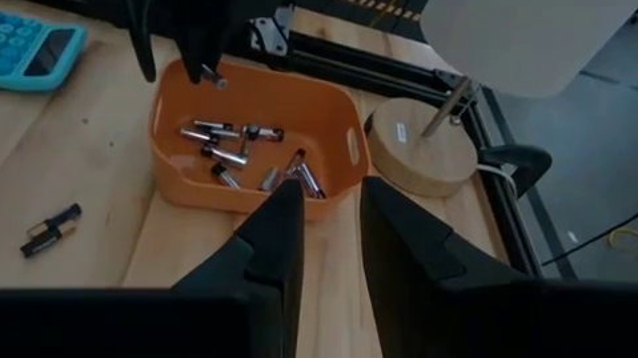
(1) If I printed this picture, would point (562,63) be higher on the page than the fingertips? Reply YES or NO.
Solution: YES
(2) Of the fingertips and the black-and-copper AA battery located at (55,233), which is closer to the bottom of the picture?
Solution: The black-and-copper AA battery located at (55,233)
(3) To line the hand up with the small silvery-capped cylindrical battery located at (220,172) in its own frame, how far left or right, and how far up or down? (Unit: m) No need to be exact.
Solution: Left: 0.07 m, down: 0.15 m
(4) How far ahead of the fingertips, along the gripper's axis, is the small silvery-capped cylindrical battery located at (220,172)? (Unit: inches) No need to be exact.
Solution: 12 in
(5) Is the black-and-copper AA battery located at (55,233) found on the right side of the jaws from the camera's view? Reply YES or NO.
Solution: NO
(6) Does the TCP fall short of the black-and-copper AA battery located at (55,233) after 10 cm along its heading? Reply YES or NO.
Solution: YES
